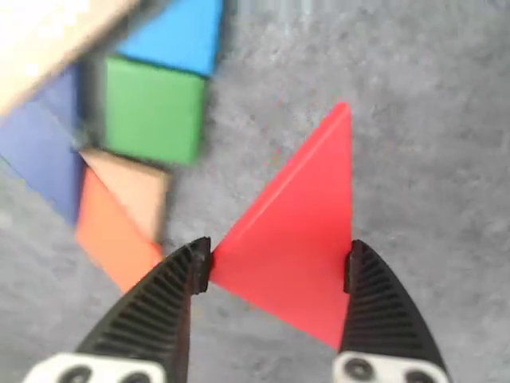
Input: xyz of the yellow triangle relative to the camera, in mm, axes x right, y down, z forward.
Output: (-49, -1, 158)
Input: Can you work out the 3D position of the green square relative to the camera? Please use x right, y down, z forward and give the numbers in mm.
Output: (-38, -33, 142)
